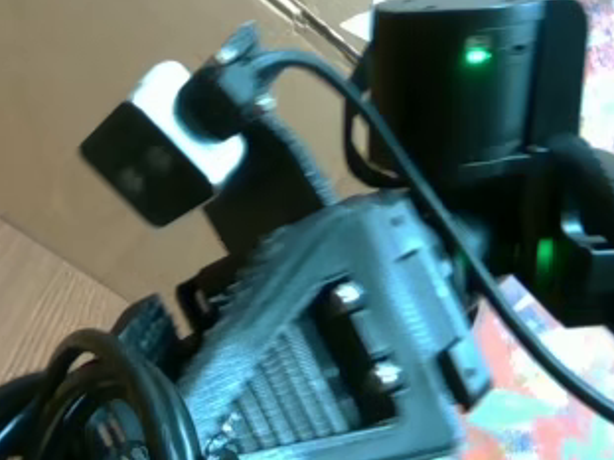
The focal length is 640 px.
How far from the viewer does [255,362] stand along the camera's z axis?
0.14 m

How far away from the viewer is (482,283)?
0.769ft

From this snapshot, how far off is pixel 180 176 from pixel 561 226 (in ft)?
0.47

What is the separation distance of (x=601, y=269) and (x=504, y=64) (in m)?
0.08

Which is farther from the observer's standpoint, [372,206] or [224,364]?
[372,206]

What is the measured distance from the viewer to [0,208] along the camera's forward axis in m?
0.80

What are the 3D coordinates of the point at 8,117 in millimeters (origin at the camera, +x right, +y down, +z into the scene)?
(-376, -144, 766)

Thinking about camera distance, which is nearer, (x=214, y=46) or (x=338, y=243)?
(x=338, y=243)

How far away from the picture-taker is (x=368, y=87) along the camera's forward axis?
0.26 m

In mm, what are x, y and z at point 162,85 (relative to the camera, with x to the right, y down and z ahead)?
(-43, -43, 190)

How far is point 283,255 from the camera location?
0.506ft

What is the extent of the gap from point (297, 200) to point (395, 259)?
0.06 meters

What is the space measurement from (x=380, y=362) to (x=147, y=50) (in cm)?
69.6

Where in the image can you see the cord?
[54,437]

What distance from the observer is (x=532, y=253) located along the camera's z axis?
10.60 inches

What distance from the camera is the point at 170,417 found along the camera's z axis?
0.09 m

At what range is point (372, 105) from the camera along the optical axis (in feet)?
0.83

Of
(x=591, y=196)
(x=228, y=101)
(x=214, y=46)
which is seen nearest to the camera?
(x=228, y=101)
